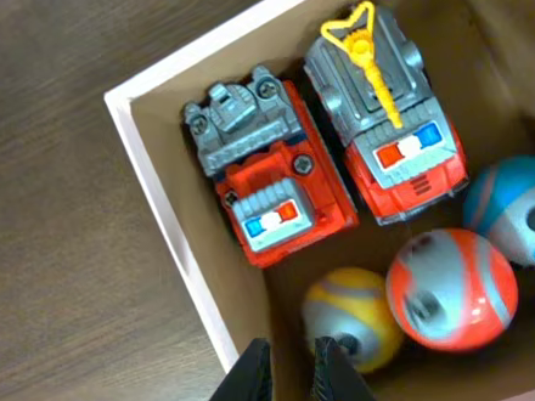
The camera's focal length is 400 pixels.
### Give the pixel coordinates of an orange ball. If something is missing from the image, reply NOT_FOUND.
(x=450, y=291)

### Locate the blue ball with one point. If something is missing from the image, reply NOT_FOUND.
(x=534, y=212)

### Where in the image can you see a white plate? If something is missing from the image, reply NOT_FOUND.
NOT_FOUND

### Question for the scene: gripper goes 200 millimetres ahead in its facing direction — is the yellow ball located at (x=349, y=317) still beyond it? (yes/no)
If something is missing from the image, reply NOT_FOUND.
No

